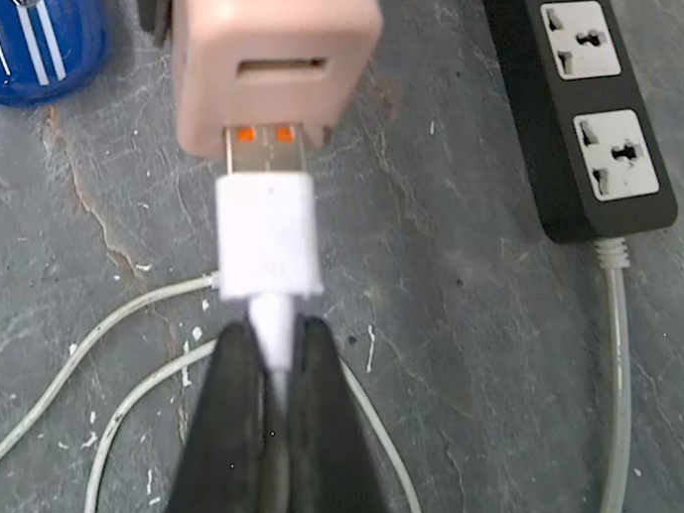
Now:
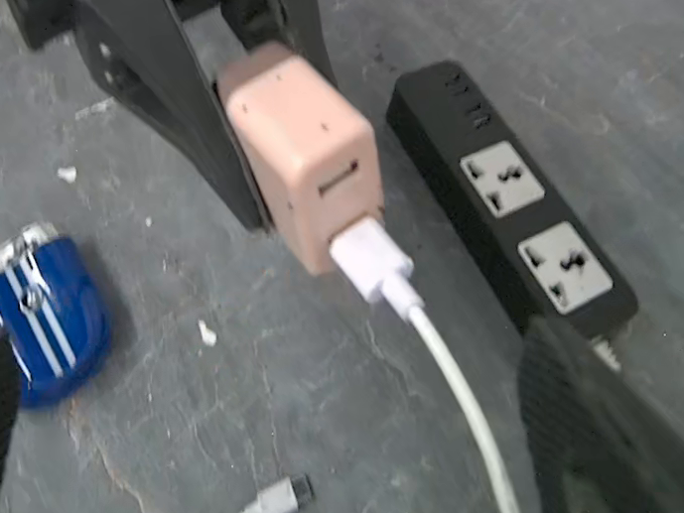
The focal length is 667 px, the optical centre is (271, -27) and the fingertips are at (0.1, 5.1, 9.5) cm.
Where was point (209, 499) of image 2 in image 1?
[177, 251]
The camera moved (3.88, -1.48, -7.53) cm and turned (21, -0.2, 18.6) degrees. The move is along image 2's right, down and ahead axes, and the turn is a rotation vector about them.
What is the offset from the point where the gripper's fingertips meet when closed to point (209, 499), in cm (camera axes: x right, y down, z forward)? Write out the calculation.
In image 1: (177, 251)
Lens distortion: small, but non-square pixels can throw off triangulation
Depth by eye ≈ 28.2 cm
Right of the camera ≈ -2.6 cm
Down from the camera ≈ 20.8 cm
Offset = (right, down, depth) − fingertips = (-2.6, 20.8, 28.2) − (0.1, 5.1, 9.5) = (-2.7, 15.7, 18.7) cm
Is that point where the fingertips would close? no
